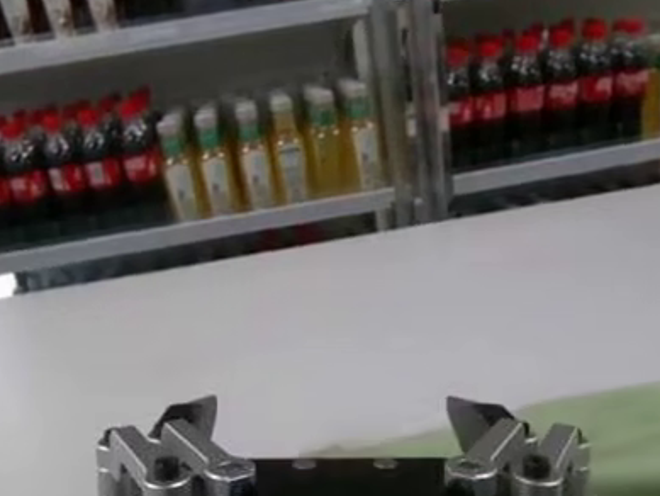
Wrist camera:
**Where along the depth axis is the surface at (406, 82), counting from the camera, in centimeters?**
97.1

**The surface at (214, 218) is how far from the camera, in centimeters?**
107.2

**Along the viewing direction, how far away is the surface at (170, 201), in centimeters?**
107.3

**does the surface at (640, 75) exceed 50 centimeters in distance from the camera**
yes

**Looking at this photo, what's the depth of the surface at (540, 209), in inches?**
25.0

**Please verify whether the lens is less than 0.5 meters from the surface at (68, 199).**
no

